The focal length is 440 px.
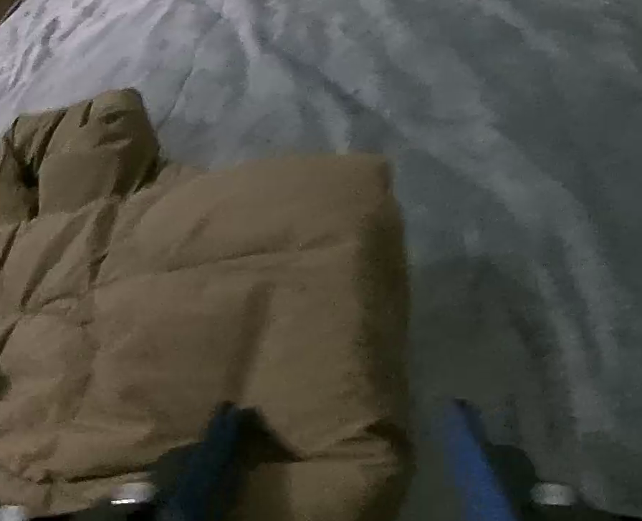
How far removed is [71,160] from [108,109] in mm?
50

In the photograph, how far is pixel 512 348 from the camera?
220mm

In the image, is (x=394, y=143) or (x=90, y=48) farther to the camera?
(x=90, y=48)

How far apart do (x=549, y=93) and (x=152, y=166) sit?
33.5 cm

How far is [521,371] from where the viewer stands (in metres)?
0.212

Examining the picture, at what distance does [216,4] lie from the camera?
0.527 metres

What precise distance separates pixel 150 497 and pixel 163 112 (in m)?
0.389

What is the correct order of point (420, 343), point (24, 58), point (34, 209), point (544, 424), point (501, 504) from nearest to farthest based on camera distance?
point (501, 504), point (544, 424), point (420, 343), point (34, 209), point (24, 58)

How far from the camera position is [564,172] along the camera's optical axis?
0.280 metres

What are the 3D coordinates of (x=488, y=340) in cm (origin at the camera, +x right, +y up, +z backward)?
(9.1, -4.3, -22.5)

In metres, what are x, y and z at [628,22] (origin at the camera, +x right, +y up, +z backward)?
(0.368, 0.303, -0.382)

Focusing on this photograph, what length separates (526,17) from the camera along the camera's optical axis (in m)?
0.404

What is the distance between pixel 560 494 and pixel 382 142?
0.930 ft

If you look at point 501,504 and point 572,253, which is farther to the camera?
point 572,253

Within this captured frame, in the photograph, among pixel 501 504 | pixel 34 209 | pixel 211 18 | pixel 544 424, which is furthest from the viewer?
pixel 211 18

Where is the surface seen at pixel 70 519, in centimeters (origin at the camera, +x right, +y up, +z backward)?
(-4.8, -4.7, -6.2)

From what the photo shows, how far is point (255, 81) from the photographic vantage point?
39.1 centimetres

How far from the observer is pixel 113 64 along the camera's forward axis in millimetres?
482

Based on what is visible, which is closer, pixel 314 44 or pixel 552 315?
pixel 552 315

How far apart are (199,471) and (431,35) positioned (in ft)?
1.450

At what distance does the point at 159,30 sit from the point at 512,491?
0.624 m

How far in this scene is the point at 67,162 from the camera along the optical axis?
0.284 meters

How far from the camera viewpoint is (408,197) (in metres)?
0.288
